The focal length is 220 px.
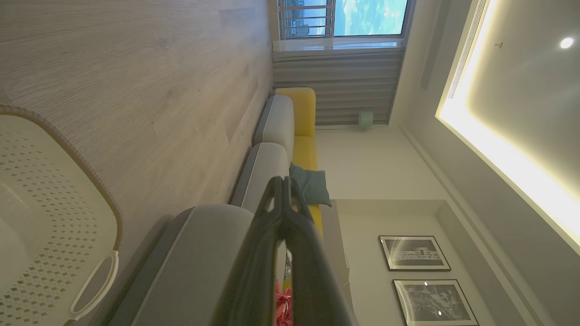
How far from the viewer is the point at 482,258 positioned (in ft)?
6.464

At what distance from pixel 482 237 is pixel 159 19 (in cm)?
298.0

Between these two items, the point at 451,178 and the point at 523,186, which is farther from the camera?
the point at 451,178

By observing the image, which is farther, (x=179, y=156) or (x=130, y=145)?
(x=179, y=156)

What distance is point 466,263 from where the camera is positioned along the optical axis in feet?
7.055

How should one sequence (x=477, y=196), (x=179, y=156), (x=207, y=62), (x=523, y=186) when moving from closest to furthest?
(x=179, y=156) < (x=207, y=62) < (x=523, y=186) < (x=477, y=196)

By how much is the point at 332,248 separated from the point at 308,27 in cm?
309.4

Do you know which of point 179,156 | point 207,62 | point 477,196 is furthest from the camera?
point 477,196

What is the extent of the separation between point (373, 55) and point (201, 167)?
126.12 inches

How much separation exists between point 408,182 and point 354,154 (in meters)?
0.818

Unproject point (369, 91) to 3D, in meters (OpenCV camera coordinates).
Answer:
(1.312, -1.055, 3.574)

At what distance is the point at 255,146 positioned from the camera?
1878 mm

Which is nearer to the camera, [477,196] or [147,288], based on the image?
[147,288]

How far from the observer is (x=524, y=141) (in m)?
2.043

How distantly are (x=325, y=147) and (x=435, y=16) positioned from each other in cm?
228.1

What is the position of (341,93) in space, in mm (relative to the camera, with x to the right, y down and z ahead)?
(876, -1038, 3657)

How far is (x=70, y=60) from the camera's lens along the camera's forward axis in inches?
17.40

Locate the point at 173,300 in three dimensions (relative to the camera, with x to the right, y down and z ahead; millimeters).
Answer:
(-262, 331, 496)

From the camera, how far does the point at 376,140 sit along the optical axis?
3502mm

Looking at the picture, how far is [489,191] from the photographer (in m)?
2.163

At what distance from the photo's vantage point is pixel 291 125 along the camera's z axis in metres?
2.385

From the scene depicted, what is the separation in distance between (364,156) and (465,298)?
1.881 metres

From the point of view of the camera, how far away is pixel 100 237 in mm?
395
